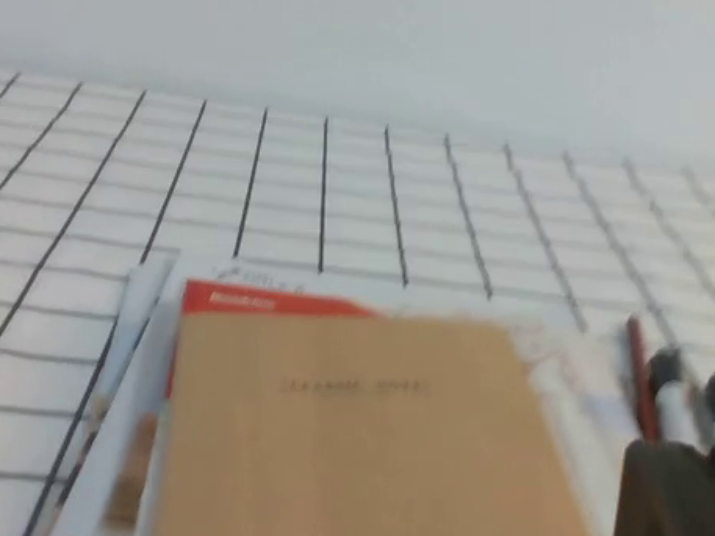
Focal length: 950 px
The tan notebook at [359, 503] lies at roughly 30 centimeters from the camera.
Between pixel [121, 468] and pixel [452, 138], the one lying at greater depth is pixel [452, 138].
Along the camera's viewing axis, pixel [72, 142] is 63 centimeters out.
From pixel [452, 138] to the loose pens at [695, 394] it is 35 centimeters.
